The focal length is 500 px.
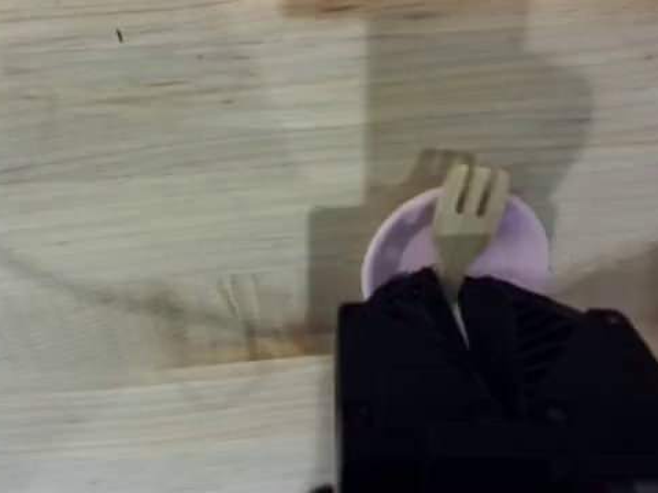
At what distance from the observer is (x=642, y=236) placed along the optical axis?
221 mm

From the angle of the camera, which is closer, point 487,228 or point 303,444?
point 487,228

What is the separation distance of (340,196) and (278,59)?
0.186ft

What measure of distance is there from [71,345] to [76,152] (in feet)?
0.288

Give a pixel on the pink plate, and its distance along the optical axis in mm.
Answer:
[399,247], 206 mm

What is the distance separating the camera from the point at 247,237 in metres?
0.207

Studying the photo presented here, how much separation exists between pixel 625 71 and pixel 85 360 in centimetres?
25.6

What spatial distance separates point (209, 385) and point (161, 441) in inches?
1.68

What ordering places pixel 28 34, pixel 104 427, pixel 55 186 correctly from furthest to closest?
pixel 104 427 → pixel 55 186 → pixel 28 34

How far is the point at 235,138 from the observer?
19.1cm

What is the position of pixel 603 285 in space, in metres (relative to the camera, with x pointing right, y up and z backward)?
(0.127, -0.018, -0.229)

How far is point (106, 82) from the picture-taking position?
0.590 ft

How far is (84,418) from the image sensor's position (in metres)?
0.238

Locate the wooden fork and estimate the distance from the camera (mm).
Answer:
[466, 218], 198 mm

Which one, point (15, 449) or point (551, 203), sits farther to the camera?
point (15, 449)

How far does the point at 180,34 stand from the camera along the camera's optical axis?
175mm

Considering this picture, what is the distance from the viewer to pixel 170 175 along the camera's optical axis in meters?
0.195

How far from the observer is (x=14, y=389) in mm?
229

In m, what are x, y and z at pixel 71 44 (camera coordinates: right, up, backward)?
(-0.089, 0.070, -0.174)
